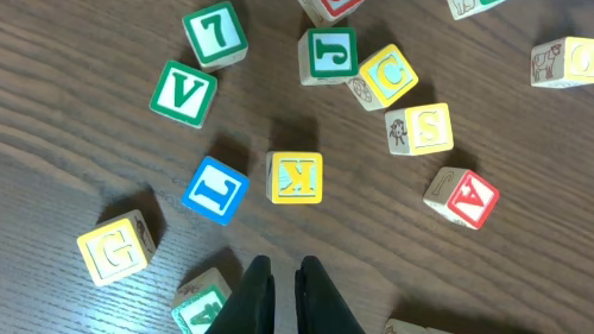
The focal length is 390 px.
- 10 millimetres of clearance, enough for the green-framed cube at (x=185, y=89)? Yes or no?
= No
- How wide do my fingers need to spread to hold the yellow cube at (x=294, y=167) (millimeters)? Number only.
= 33
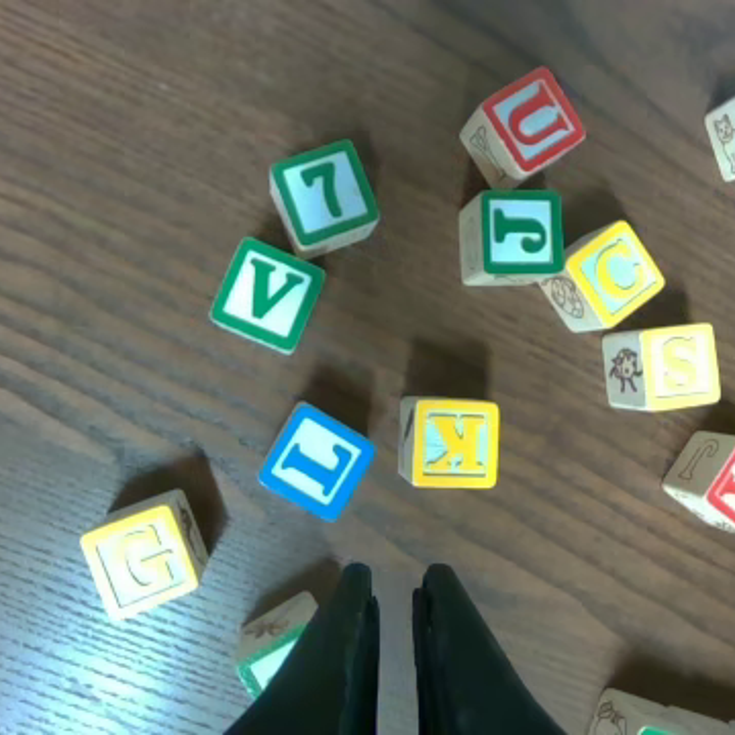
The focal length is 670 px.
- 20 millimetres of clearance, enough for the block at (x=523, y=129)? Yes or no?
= No
